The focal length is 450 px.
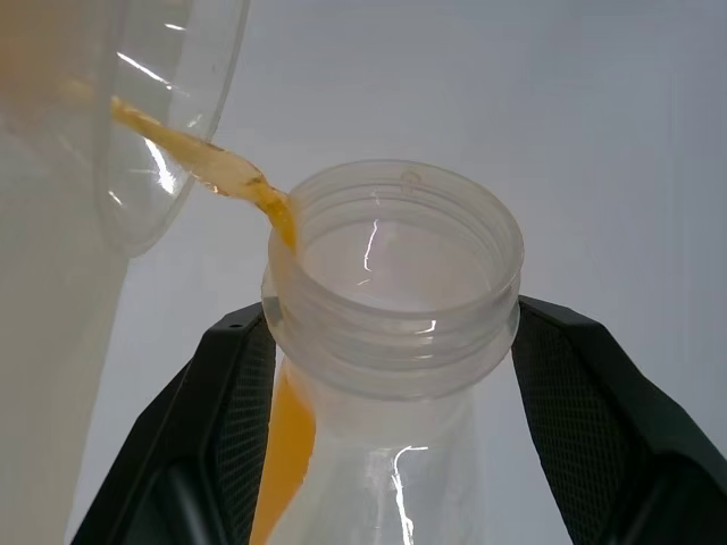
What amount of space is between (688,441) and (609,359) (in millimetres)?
15

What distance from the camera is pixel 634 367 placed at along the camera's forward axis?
0.069 m

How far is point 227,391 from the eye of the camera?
0.216ft

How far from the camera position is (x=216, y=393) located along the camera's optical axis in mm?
65

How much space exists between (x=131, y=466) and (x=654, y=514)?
7.0 cm

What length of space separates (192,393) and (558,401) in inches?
2.36

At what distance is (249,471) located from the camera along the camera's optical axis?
74 millimetres

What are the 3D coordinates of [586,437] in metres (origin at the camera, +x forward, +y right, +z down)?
(0.068, 0.035, 0.025)

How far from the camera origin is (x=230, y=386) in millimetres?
67

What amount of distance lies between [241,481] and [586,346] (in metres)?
0.059

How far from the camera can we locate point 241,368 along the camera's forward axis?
0.071 m

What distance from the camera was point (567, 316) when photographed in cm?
8.4

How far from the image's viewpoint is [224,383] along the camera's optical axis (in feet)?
0.220

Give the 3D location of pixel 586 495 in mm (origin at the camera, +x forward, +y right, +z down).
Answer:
(68, 35, 34)

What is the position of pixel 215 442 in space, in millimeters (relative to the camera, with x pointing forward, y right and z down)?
(60, -19, 23)

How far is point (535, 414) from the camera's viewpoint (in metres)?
0.086
